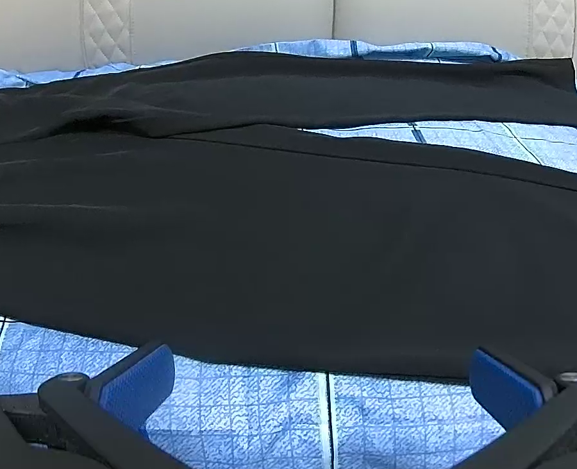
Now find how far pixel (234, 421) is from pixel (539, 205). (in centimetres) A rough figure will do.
Straight line: 27 cm.
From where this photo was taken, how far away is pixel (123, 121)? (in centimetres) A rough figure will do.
41 cm or so.
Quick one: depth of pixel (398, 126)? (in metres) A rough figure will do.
Approximately 0.43 m.
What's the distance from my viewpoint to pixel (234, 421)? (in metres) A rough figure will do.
It's 0.24 m away.
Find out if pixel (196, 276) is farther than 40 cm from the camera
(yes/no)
no
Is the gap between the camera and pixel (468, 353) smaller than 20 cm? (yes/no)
no
